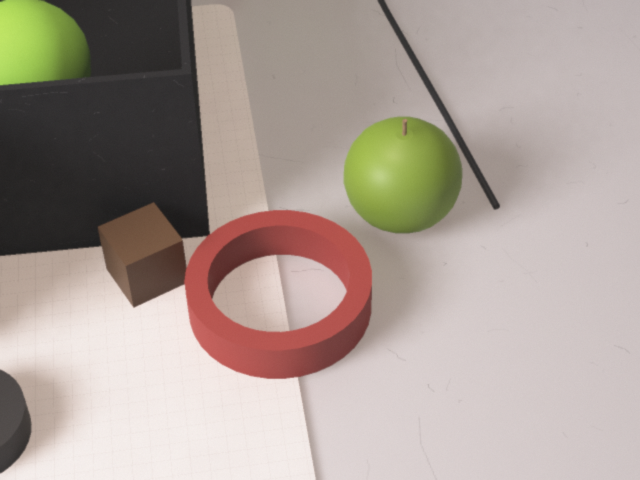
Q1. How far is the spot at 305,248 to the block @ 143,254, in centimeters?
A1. About 9.4 centimeters apart.

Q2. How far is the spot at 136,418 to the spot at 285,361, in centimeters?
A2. About 8.1 centimeters apart.

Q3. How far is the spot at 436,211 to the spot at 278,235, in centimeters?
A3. About 8.9 centimeters apart.

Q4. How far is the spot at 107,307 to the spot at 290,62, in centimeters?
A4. About 23.4 centimeters apart.

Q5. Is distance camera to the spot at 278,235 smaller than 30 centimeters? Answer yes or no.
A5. No.

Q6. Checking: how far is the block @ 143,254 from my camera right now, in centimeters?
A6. The block @ 143,254 sits about 68.5 centimeters away.

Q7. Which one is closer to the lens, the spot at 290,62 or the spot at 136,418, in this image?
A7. I'd say the spot at 136,418.

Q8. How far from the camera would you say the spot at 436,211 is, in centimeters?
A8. About 71.2 centimeters from the camera.

